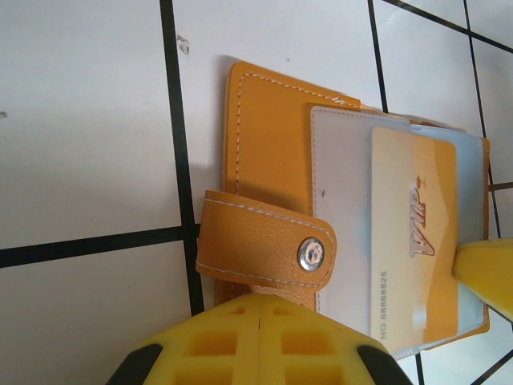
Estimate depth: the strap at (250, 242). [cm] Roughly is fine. About 8 cm from the camera.
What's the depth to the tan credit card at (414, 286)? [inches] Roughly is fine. About 5 in from the camera.
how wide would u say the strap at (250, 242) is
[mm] About 20 mm.
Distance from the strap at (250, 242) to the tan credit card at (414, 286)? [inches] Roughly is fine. They're about 3 in apart.
